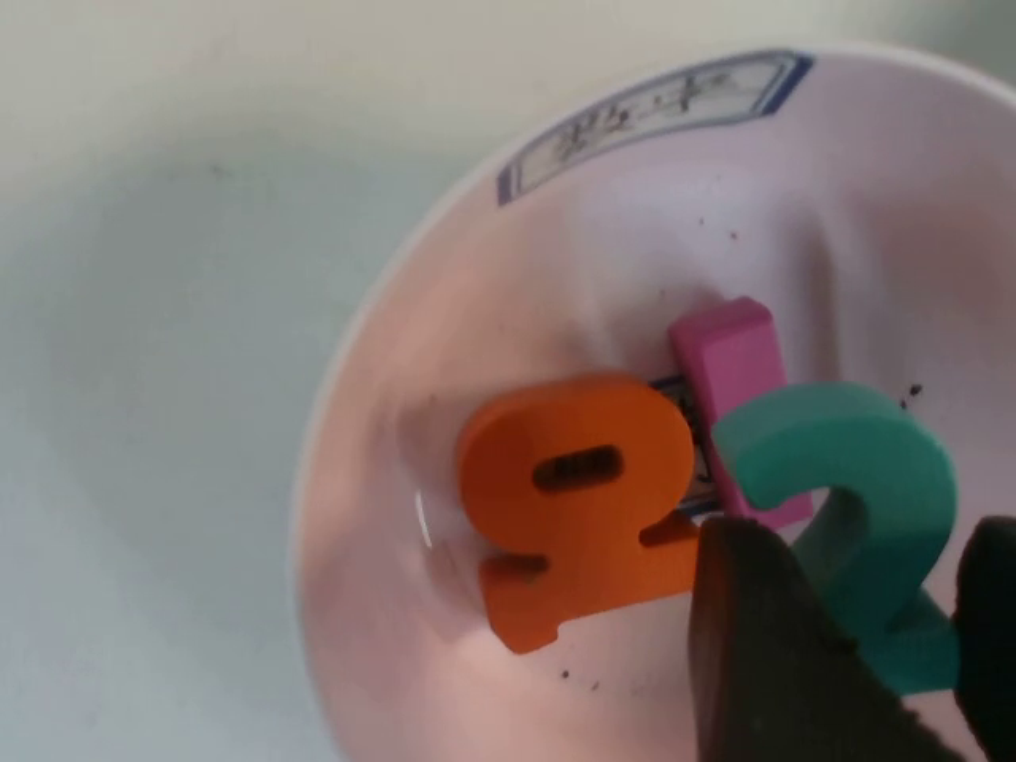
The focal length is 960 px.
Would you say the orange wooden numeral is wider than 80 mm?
No
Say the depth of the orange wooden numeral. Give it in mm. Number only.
152
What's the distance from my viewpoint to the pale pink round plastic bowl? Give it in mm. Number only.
154
